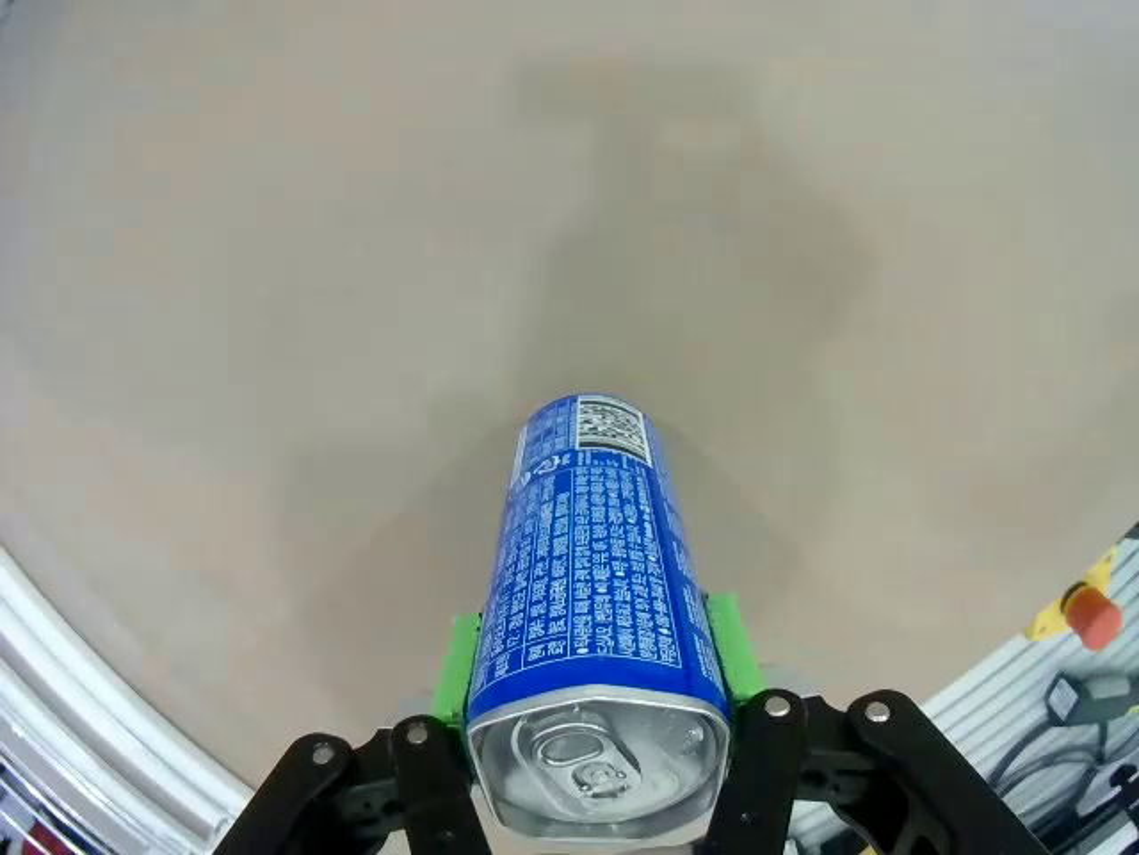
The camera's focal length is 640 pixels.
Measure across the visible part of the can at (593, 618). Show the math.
Real size ≈ 4.5 cm
Edge pixels: (483, 618), (705, 618)
Apparent size = 705 - 483 = 222 px
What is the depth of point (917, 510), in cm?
25.5
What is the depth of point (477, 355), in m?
0.232
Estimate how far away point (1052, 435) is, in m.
0.241
